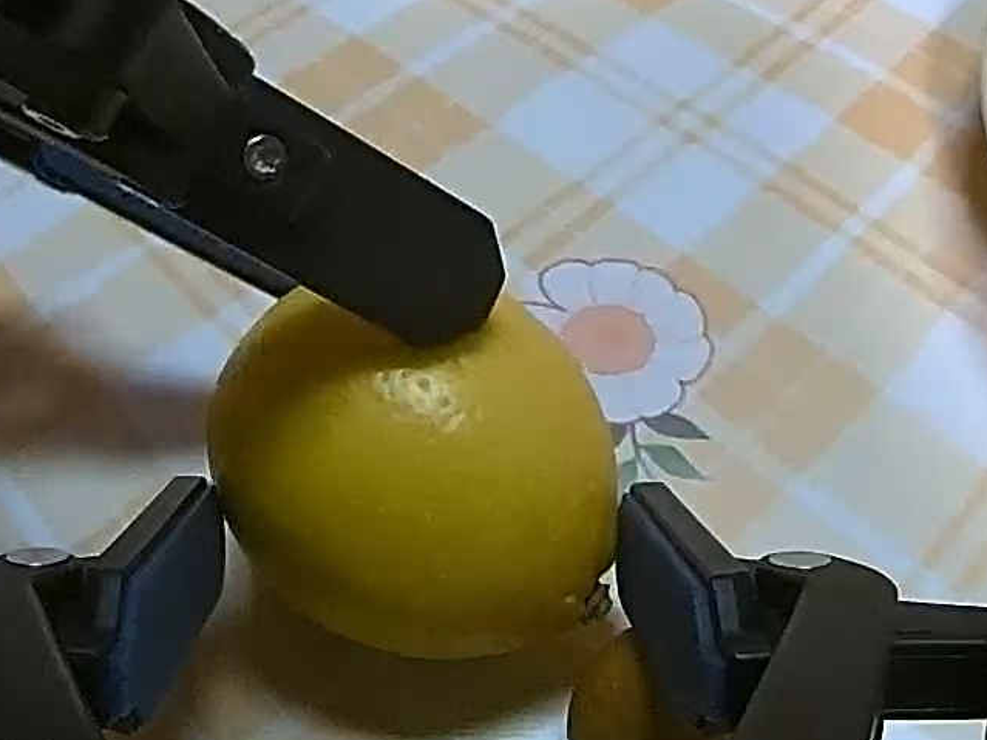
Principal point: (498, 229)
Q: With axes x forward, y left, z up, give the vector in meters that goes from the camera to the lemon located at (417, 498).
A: 0.129, 0.001, -0.029
